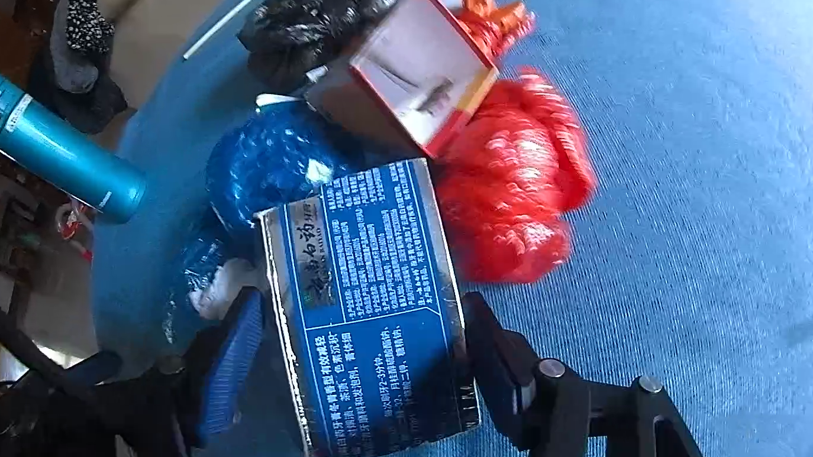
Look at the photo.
the open red-and-white carton physical width - 4.4 cm.
more distant: the blue toothpaste box or the blue plastic bag - The blue plastic bag.
the blue plastic bag at (x=268, y=165)–the blue toothpaste box at (x=368, y=306) distance - 6.5 cm.
